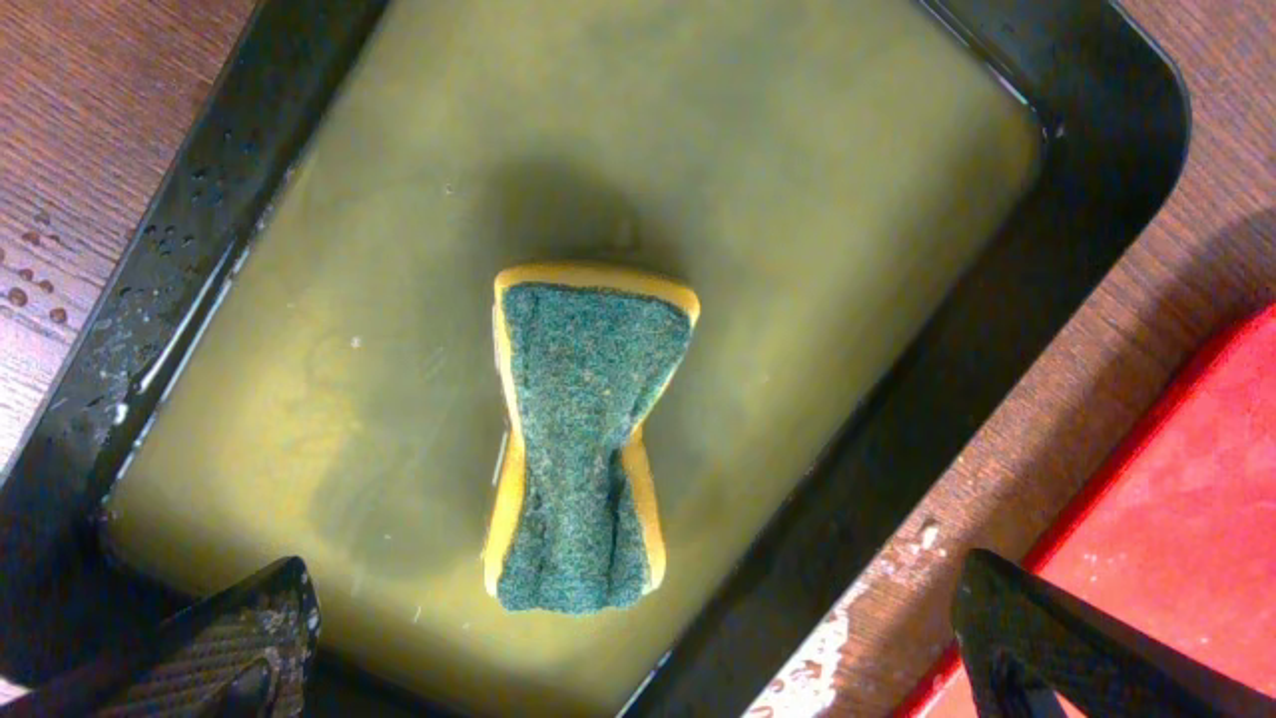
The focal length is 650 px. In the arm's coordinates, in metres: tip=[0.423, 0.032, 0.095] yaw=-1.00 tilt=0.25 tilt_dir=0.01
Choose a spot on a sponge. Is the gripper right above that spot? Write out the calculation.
Sponge: pixel (591, 322)
Where the gripper would land: (597, 417)
Gap right in the picture ≈ -0.002 m
Gap up in the picture ≈ 0.025 m
Picture right, in the arm's axes = (cos(yaw), sin(yaw)) = (cos(-1.00), sin(-1.00)) = (0.540, -0.841)
Picture up, in the arm's axes = (-sin(yaw), cos(yaw)) = (0.841, 0.540)
Move = gap right · picture right + gap up · picture up = -0.002 · (0.540, -0.841) + 0.025 · (0.841, 0.540) = (0.020, 0.015) m
Target = tip + move = (0.423, 0.032) + (0.020, 0.015) = (0.443, 0.047) m
Length of the move = √(0.020² + 0.015²) = 0.025 m
Lined up (within 0.02 m)? 0.025 ≥ 0.02, so no
